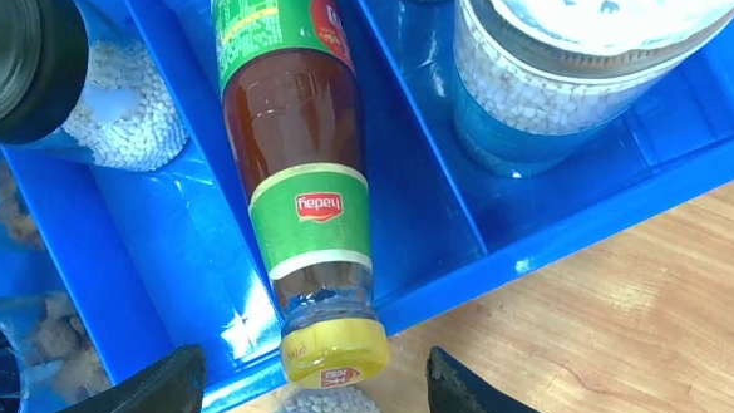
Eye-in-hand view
Input: How far to go forward till I'm level with the bottle near (286,69)?
Output: Roughly 3.6 inches ahead of the tips.
Input: tool tip to the grey-lidded jar near (563,52), distance please
Output: I'd put it at 3.7 inches.
Input: How far away is the blue divided tray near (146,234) from the hand's fingertips?
Output: About 6.9 inches from the blue divided tray.
Input: Relative to the gripper, how far over to the left or right is the bottle near (286,69)?
Output: Just about 0.4 inches to the left.
